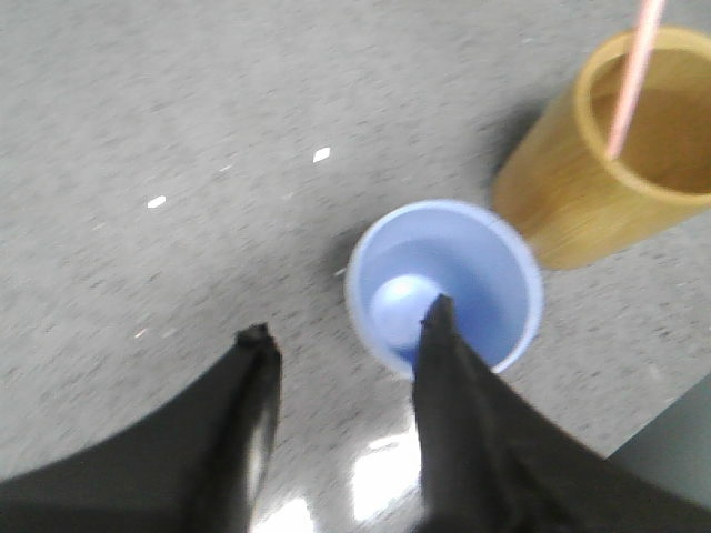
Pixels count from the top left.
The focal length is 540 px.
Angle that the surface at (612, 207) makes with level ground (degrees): 88
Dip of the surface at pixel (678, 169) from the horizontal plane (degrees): 87
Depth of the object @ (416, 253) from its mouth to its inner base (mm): 100
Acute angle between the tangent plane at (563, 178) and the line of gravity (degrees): 1
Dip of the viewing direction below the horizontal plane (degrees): 78
